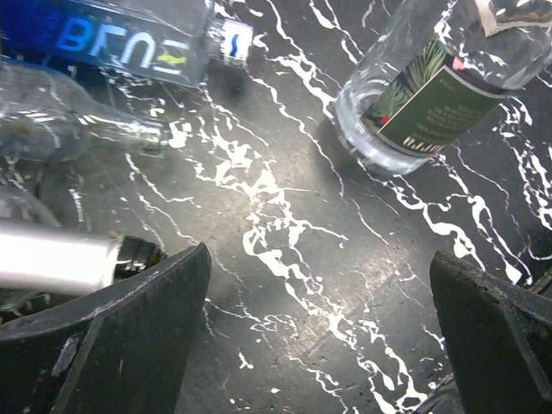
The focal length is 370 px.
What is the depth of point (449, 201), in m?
0.365
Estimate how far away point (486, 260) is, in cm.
36.5
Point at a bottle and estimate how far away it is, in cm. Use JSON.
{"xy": [38, 121], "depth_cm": 24.0}
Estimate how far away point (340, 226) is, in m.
0.338
